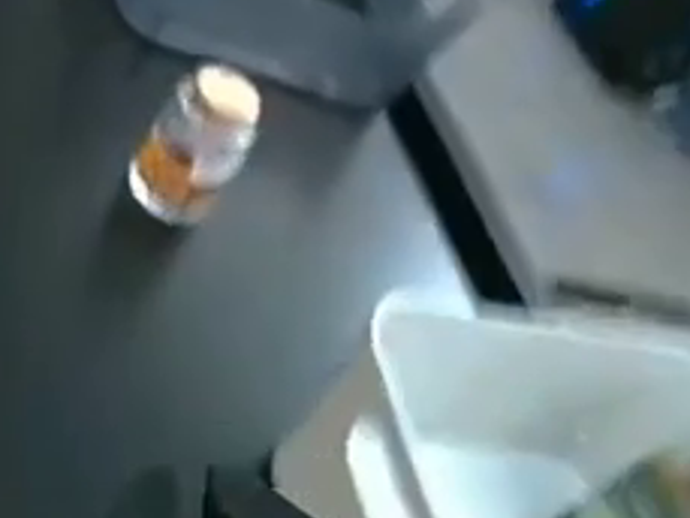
Estimate depth: pixel (x=540, y=390).
Looks like 0.43 metres.
Estimate depth: pixel (x=655, y=134).
Looks like 3.34 metres.
Estimate depth: pixel (x=583, y=55).
Looks like 3.47 metres.
Estimate depth: pixel (x=516, y=164).
Looks like 2.70 metres.
Estimate depth: pixel (x=555, y=432).
Looks like 0.47 metres.
